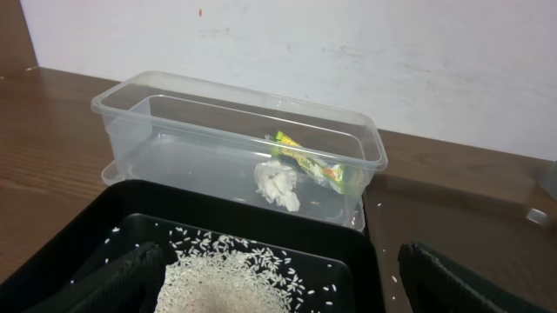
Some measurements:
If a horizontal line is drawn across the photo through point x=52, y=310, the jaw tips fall above it.
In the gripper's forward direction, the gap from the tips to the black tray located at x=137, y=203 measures 177 millimeters.
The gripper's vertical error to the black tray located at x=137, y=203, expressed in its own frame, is 105 millimeters down.
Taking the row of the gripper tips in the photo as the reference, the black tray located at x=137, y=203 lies above it.
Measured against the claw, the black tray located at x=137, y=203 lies left.
